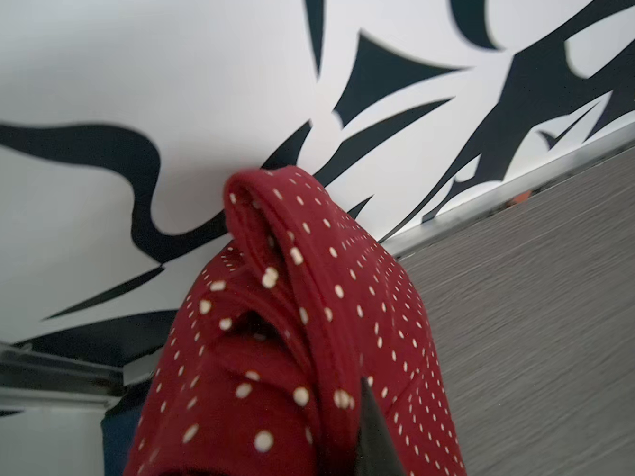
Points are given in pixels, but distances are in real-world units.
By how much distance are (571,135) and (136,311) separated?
53.7 cm

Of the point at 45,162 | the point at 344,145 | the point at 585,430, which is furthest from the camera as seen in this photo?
the point at 585,430

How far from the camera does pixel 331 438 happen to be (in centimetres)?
7.9

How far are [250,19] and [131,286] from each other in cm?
23.5

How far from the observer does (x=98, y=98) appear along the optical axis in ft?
0.523

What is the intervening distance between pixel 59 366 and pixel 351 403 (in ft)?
1.190

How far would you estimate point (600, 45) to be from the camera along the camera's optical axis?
0.280 meters

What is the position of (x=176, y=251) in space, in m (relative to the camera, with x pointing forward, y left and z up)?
(0.275, 0.119, -0.010)

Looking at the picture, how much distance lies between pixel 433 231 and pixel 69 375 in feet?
1.381

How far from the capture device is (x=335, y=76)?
203mm

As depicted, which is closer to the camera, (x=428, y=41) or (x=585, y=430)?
(x=428, y=41)

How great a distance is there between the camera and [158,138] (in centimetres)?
19.0

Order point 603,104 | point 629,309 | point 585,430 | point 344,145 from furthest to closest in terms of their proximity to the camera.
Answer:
1. point 603,104
2. point 629,309
3. point 585,430
4. point 344,145

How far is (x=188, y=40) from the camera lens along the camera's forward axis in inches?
6.07

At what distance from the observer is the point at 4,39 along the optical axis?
12.8 centimetres

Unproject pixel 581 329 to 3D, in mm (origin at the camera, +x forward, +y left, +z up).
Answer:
(311, -259, -83)

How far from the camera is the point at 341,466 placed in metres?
0.077

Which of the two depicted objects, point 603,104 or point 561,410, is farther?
point 603,104

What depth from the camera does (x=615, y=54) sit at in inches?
11.68

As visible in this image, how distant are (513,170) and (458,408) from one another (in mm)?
276

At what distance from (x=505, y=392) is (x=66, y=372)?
425 mm

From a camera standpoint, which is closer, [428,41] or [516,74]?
[428,41]

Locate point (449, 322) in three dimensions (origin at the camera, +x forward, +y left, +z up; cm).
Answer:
(33.4, -13.9, -8.2)
